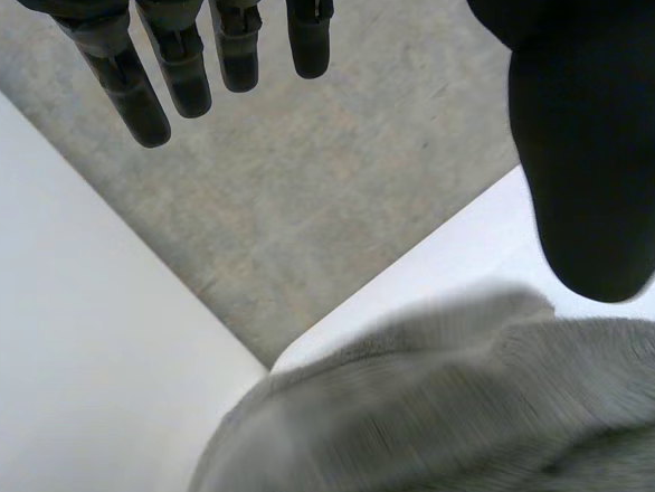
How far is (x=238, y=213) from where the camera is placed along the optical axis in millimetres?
563

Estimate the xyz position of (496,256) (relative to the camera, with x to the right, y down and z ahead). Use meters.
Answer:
(0.172, 0.011, 0.447)

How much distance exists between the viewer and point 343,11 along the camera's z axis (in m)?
0.513

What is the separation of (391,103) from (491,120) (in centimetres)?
13.6

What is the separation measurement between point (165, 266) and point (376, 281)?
27.5cm

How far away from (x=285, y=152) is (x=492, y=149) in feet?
0.900

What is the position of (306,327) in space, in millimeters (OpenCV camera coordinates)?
(-29, 113, 614)

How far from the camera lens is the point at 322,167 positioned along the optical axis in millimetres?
561

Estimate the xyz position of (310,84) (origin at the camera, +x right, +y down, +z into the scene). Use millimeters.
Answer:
(-21, -197, 532)

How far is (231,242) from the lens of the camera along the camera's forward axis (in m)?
0.573

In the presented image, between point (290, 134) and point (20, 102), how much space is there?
0.314 meters

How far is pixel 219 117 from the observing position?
0.529 m

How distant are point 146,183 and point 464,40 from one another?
0.431 meters

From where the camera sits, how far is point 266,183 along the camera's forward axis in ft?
1.831

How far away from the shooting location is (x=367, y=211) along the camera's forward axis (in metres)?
0.585

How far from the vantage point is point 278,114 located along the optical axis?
53.6 cm

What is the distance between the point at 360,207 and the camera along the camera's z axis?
1.909 feet
